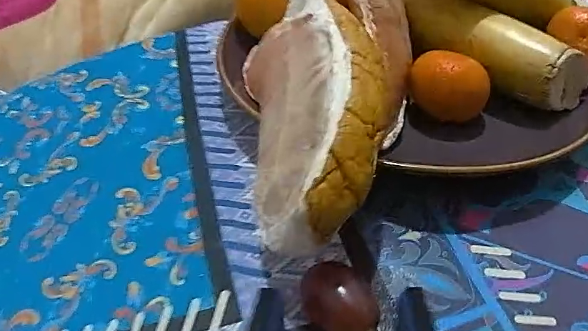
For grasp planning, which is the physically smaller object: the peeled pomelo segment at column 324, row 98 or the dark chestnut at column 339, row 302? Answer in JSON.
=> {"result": "dark chestnut"}
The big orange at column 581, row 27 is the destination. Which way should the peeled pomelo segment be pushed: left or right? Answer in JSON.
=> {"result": "right"}
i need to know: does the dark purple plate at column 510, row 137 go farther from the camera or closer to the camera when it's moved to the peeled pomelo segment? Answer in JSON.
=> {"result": "closer"}
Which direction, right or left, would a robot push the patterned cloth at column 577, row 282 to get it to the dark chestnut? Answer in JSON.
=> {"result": "left"}
